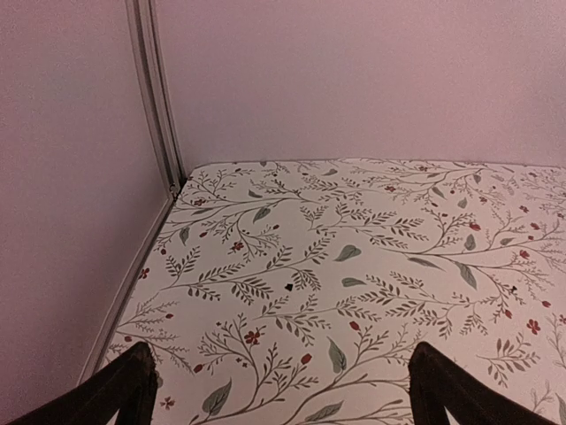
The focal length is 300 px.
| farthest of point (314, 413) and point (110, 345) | Point (110, 345). |
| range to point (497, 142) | 43.1 cm. |
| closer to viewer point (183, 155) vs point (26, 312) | Point (26, 312). |
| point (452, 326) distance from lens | 22.1 cm. |
